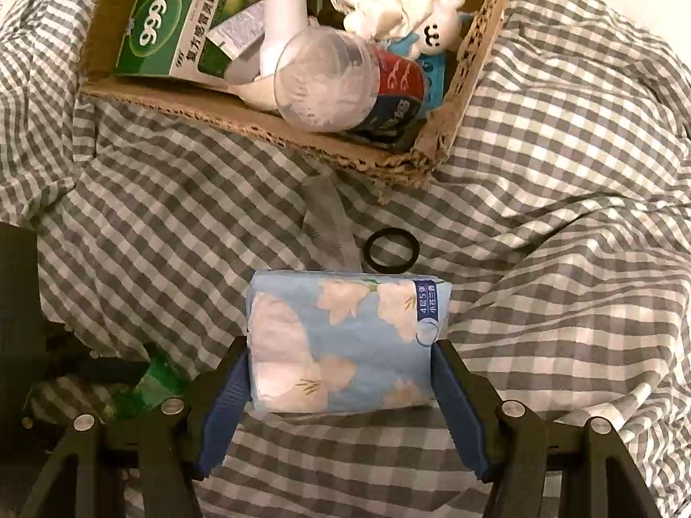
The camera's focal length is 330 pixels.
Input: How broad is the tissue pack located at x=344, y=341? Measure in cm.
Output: 6.5
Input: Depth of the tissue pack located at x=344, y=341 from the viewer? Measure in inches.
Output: 4.2
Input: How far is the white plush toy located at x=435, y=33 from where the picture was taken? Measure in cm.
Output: 15.9
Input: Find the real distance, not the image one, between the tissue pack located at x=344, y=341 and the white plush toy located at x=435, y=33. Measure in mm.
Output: 183
